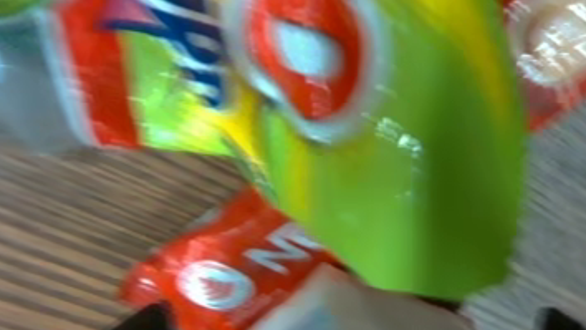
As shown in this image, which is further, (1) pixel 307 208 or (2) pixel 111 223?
(2) pixel 111 223

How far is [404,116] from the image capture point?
0.071 m

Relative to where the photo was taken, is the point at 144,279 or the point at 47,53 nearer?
the point at 47,53

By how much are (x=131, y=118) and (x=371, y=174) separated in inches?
1.59

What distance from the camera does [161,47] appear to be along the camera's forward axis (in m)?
0.077

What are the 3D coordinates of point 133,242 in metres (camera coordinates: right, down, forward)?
(-0.035, 0.017, 0.127)

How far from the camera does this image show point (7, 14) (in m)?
0.073

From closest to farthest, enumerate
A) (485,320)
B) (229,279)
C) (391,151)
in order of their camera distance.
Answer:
(391,151), (229,279), (485,320)

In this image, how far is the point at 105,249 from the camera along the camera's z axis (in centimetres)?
12.8

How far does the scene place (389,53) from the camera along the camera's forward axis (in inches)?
2.72

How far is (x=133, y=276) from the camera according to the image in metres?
0.123

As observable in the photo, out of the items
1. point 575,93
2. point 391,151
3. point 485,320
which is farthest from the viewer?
point 485,320

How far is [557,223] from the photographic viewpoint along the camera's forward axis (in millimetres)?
123

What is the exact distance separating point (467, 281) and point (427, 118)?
2.5 cm

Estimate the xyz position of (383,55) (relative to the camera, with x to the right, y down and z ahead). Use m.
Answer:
(0.012, -0.014, 0.069)

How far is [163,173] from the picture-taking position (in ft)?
0.384

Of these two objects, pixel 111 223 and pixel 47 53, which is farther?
pixel 111 223

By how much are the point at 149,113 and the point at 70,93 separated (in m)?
0.012

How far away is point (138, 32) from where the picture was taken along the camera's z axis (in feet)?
0.247

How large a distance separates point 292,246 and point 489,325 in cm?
6.5

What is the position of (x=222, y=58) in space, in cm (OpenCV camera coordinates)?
(-1.0, -1.5, 7.5)

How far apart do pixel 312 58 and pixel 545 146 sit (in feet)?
0.225

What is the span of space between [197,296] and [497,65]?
0.080 meters
